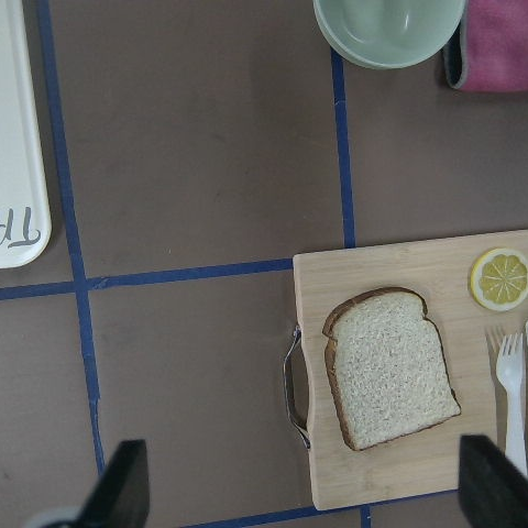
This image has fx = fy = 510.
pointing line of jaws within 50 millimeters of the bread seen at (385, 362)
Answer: No.
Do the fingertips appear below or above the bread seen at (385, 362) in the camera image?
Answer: Below.
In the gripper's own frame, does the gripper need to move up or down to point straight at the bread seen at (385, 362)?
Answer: Down.
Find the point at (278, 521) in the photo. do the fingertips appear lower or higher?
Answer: Higher.
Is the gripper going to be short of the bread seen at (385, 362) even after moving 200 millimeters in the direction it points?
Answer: Yes.
